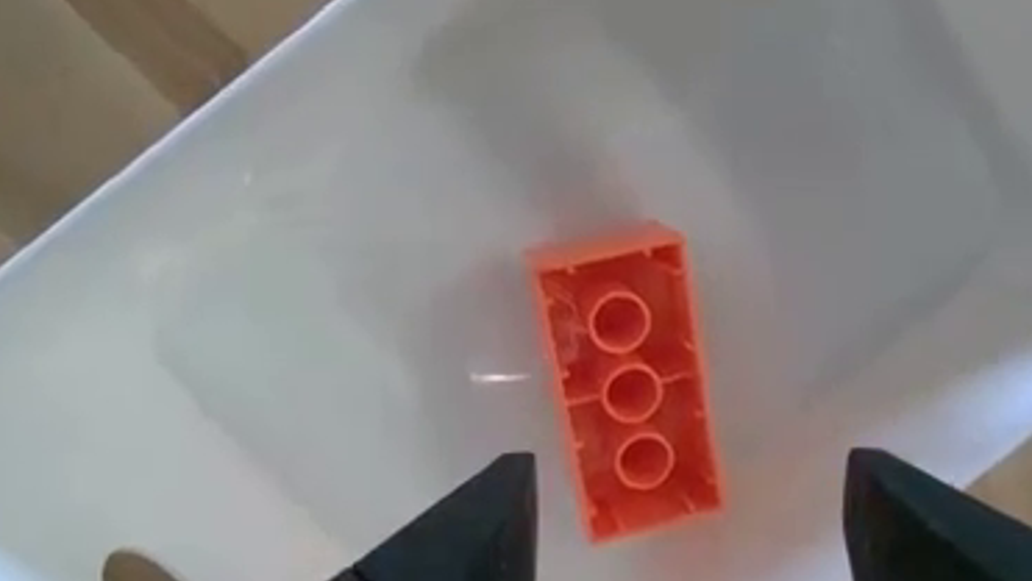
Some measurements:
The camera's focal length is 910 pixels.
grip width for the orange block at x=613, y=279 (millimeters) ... 32
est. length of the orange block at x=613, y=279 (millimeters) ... 66
